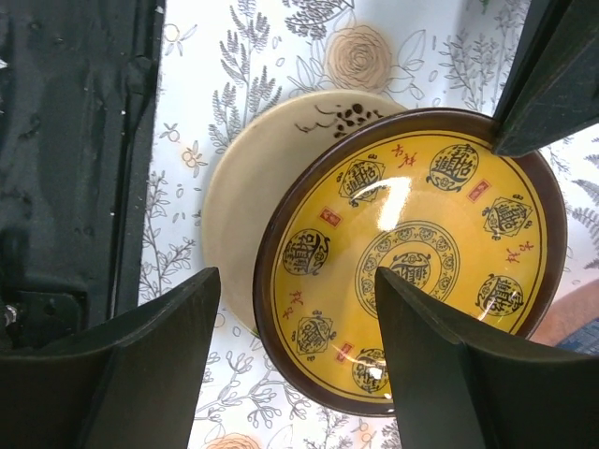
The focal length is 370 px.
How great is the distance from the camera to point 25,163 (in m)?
0.186

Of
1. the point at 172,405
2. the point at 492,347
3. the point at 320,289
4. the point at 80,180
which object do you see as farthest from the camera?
the point at 80,180

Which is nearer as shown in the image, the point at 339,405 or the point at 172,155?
the point at 339,405

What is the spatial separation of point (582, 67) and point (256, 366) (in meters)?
0.212

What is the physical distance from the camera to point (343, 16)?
20.5 centimetres

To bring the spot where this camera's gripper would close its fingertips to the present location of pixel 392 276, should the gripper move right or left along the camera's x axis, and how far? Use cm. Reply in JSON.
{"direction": "right", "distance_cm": 3.4}

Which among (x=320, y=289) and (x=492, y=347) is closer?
(x=492, y=347)

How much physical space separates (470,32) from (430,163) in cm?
12.2

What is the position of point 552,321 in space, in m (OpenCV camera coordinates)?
(0.168, 0.062, 0.241)

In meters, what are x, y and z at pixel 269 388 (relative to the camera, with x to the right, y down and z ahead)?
(-0.020, 0.102, 0.233)

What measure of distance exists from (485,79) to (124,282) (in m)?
0.249

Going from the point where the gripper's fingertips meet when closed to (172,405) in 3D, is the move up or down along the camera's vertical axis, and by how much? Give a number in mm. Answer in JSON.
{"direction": "down", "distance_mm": 27}

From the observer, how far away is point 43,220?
19.2cm

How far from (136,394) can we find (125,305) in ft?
0.488

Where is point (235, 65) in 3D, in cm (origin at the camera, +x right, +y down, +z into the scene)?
(-3.5, -8.8, 19.7)

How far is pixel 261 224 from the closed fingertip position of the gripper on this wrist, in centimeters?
6.2

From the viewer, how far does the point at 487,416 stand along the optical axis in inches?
2.41

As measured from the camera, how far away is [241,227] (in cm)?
20.0

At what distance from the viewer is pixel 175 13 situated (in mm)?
187

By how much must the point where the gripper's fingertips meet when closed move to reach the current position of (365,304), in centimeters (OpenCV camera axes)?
(3.2, 1.7, 2.5)

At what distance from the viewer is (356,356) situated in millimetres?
176

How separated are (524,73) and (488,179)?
4.5 centimetres

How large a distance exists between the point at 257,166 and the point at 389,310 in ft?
0.353

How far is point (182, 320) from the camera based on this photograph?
10.3 centimetres

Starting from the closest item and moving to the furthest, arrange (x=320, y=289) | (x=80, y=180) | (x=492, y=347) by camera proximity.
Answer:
(x=492, y=347) < (x=320, y=289) < (x=80, y=180)

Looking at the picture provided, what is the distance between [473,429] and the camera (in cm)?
6.7
